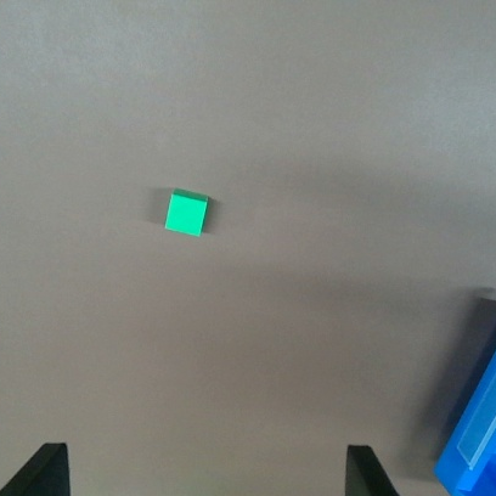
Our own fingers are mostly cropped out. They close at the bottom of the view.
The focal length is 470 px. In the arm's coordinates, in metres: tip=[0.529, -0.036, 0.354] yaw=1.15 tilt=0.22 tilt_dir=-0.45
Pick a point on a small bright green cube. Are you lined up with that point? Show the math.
Small bright green cube: at (187, 209)
Spot straight below the gripper: (229, 255)
Error right in the picture ≈ -0.038 m
Error up in the picture ≈ 0.054 m
Picture right, in the arm's axes = (cos(yaw), sin(yaw)) = (cos(1.15), sin(1.15)) = (0.408, 0.913)
Picture up, in the arm's axes = (-sin(yaw), cos(yaw)) = (-0.913, 0.408)
Move = error right * picture right + error up * picture up = -0.038 * (0.408, 0.913) + 0.054 * (-0.913, 0.408) = (-0.065, -0.013) m
New position = tip + move = (0.529, -0.036) + (-0.065, -0.013) = (0.464, -0.049) m
Distance to move = sqrt((-0.065)^2 + (-0.013)^2) = 0.066 m
Lined up (within 0.02 m)? 0.066 >= 0.02, so no
